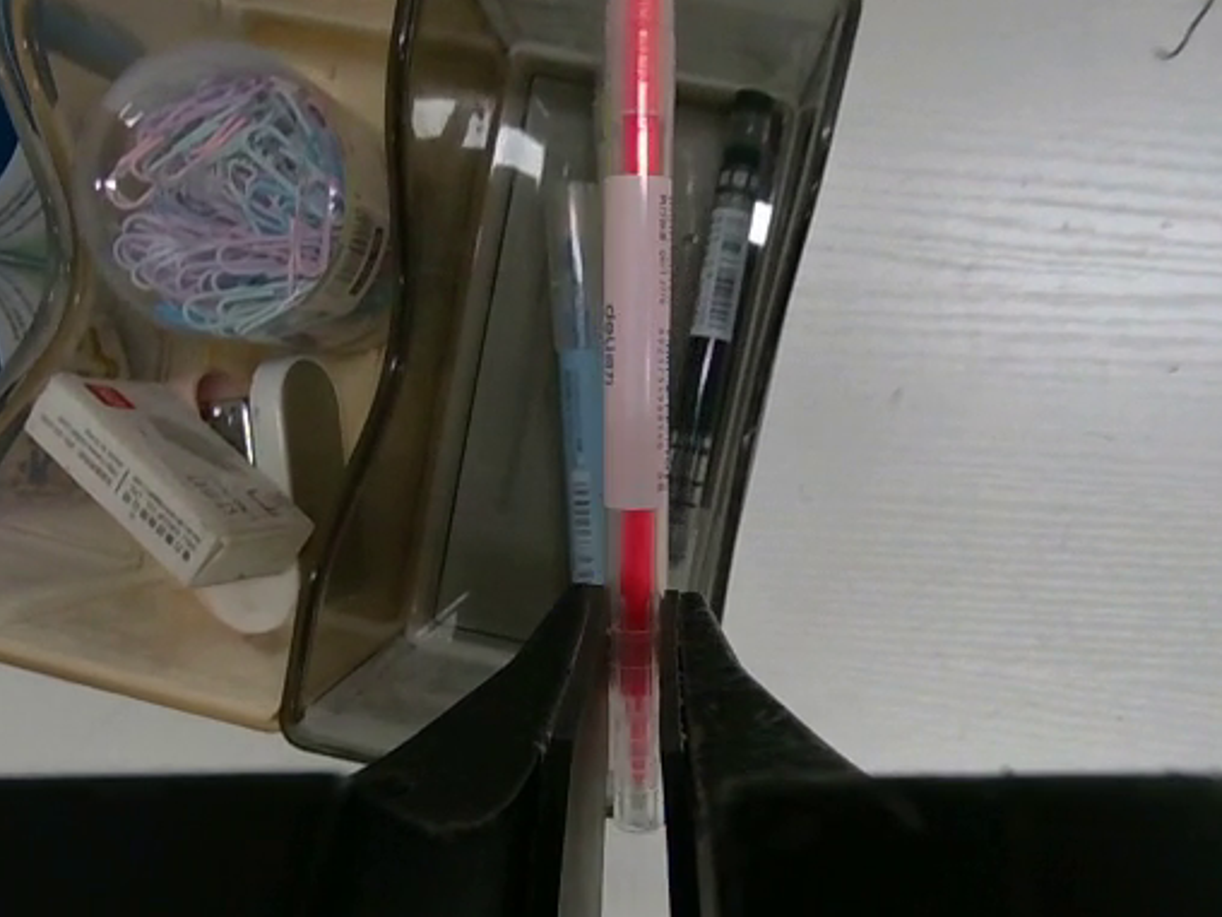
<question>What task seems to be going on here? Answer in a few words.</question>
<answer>Picking up or putting away a pen</answer>
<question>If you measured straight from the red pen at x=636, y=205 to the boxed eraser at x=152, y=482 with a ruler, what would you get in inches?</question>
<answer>roughly 4.7 inches</answer>
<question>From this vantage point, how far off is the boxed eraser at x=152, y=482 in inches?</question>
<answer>roughly 7.5 inches</answer>
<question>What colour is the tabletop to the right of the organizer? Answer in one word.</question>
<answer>White</answer>
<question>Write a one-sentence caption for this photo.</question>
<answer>A black gripper holds a pen above a desk organizer containing stationery.</answer>
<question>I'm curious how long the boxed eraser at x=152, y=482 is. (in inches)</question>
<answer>roughly 2.4 inches</answer>
